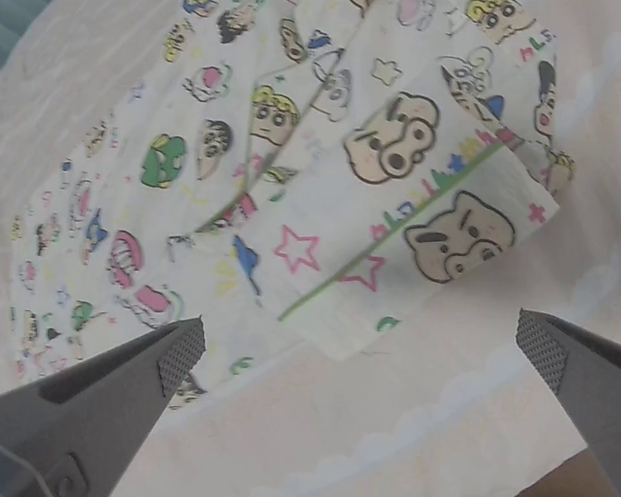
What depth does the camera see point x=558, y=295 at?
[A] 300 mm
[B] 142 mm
B
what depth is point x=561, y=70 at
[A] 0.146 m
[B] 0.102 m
A
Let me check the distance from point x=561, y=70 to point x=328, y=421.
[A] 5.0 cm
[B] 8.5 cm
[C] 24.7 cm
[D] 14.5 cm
C
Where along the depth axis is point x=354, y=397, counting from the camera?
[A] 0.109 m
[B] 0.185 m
B
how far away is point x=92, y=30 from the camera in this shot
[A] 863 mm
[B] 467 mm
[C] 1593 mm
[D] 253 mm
B
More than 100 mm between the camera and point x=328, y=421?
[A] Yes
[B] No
A
